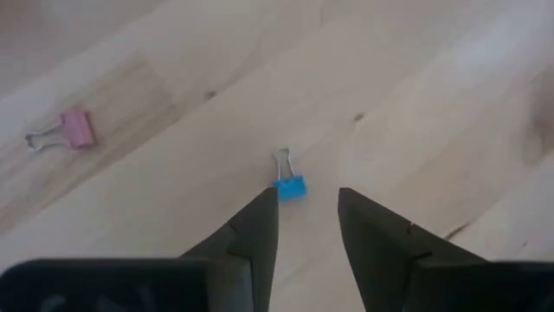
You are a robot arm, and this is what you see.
Estimate the left/right move needed to align the gripper with the pink binder clip at <74, 126>.
1) right by 3.6 inches 2) left by 3.6 inches

2

What's the remaining forward stroke to the blue binder clip at <291, 186>?
1) 1.0 inches 2) 2.9 inches 3) 1.7 inches

1

How far must you still advance to be level with the pink binder clip at <74, 126>?

0.5 inches

In the gripper's camera frame: up or down to point at the pink binder clip at <74, 126>?
1) down 2) up

2

